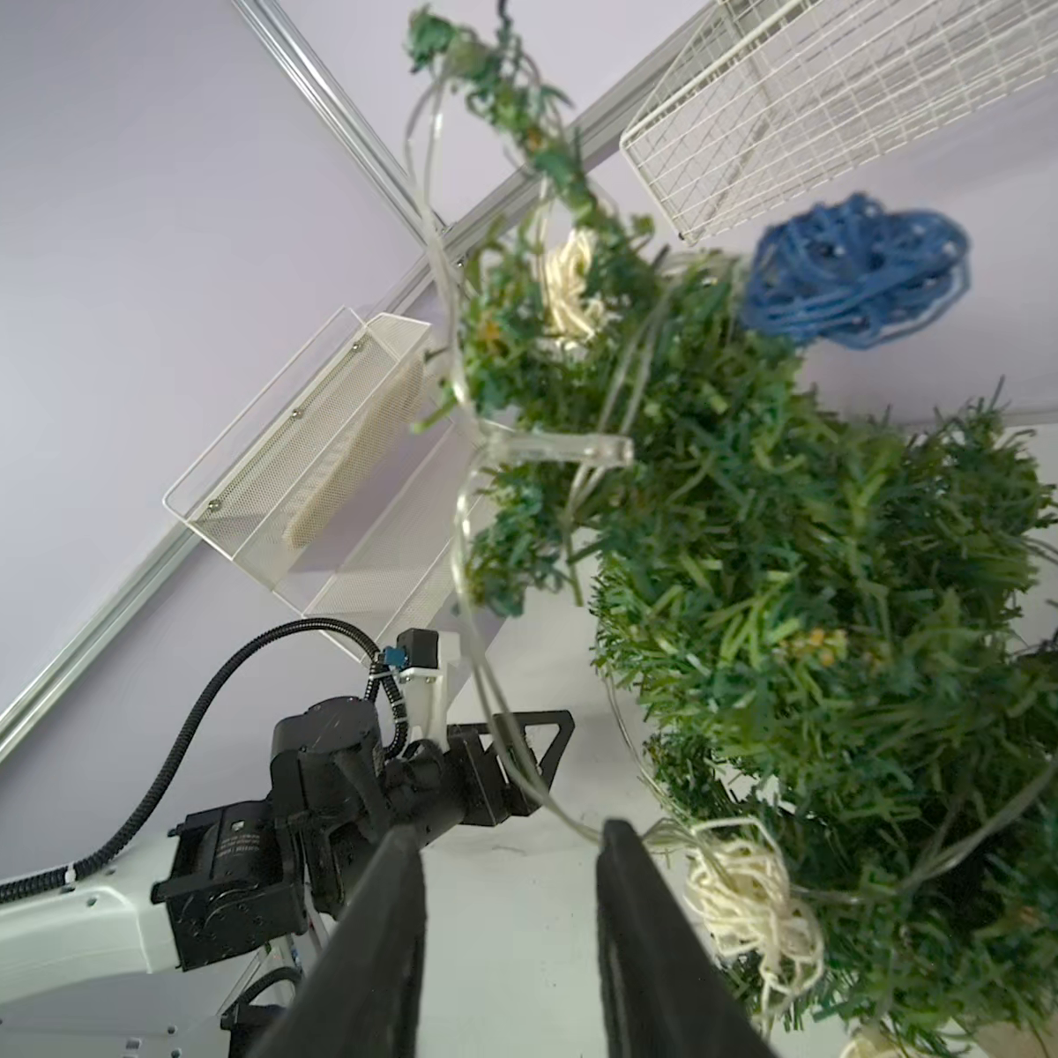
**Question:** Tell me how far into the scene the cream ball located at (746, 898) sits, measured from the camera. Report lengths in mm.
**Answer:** approx. 165 millimetres

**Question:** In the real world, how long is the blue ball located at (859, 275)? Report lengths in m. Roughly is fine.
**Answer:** approx. 0.03 metres

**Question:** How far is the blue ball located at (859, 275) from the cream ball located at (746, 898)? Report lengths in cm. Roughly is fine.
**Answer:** approx. 15 centimetres

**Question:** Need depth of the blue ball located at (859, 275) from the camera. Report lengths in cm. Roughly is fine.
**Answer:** approx. 9 centimetres

